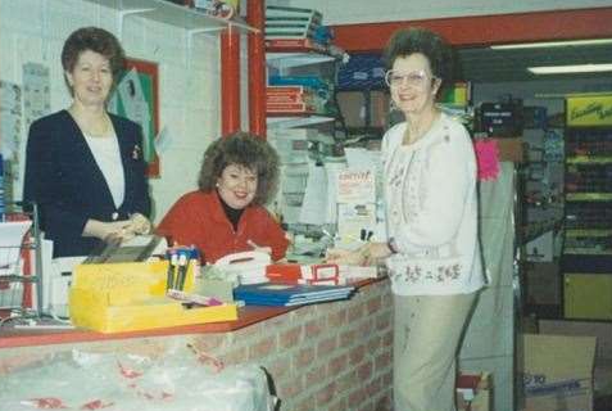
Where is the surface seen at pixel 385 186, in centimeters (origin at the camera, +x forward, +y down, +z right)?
(303, -7, 28)

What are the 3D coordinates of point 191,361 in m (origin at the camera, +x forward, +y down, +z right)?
(1.98, 0.36, -0.27)

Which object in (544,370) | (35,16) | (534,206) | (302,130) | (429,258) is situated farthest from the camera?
(534,206)

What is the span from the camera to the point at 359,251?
3.11m

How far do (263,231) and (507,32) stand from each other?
294cm

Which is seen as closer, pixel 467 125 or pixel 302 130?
pixel 467 125

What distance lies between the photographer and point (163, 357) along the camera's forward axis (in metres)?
2.05

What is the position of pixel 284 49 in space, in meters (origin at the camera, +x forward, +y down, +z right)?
(5.41, -0.98, -0.14)

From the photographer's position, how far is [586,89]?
11171 mm

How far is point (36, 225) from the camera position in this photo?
83.2 inches

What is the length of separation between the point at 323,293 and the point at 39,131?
1184 mm

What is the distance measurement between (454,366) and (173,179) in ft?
7.79

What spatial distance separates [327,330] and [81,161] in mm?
1078

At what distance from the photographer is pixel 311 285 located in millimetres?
2778

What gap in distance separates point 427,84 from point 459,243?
548 mm

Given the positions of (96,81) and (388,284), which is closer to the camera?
(96,81)

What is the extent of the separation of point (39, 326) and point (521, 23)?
4.56 meters

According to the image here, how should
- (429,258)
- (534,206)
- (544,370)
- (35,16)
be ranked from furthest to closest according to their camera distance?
(534,206), (544,370), (35,16), (429,258)

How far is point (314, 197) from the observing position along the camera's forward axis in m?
4.70

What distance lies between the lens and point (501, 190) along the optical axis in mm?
4462

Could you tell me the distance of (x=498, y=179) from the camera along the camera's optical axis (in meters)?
4.45

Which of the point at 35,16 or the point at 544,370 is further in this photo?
the point at 544,370

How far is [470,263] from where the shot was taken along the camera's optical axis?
113 inches
